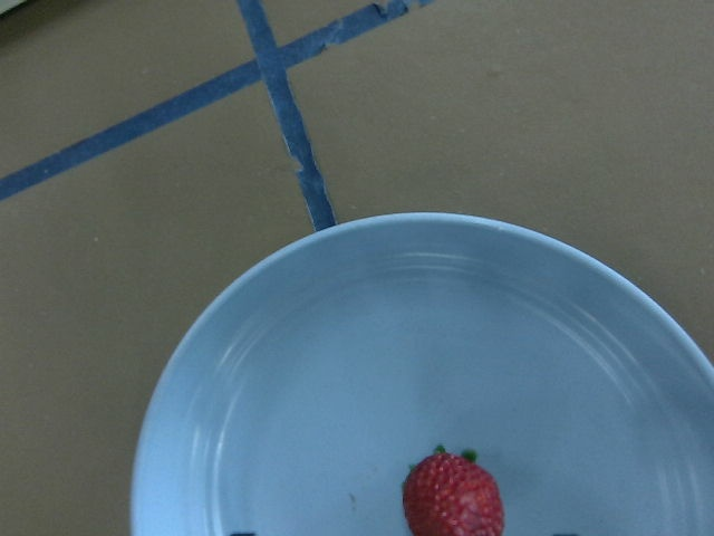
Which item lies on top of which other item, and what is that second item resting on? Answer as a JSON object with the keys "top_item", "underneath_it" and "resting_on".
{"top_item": "strawberry", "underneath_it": "plate", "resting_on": "brown surface"}

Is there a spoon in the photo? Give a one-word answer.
No

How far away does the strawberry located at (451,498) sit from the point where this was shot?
169 mm

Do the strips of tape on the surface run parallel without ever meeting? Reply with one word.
No

